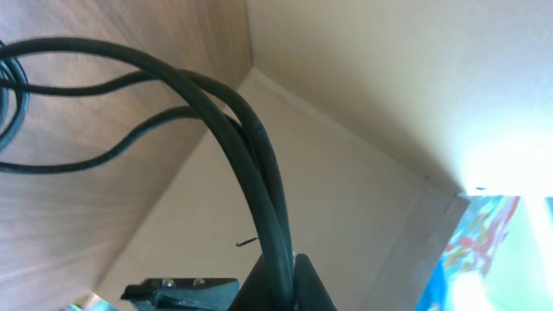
How far is pixel (431, 208) from where the picture was taken? (in mm) Reply in plain English.
Seen from the camera, pixel (431, 208) lies at a depth of 898 mm.
Can you measure pixel (87, 234) to pixel (104, 5)? (in mm) Reply in plain English.
The real-world distance between pixel (87, 234) and pixel (104, 5) is approximately 464 mm.
Pixel (431, 208) and pixel (0, 170): distance? (in mm) Reply in plain English.
Pixel (431, 208) and pixel (0, 170) are 963 mm apart.
quick check: pixel (0, 170) or pixel (352, 215) closer to cam? Reply in plain English.
Comparing pixel (0, 170) and pixel (352, 215), the smaller distance from the camera belongs to pixel (0, 170).
Taking 200 mm as the threshold, is pixel (67, 110) beyond it from the camera? Return a boolean.
true
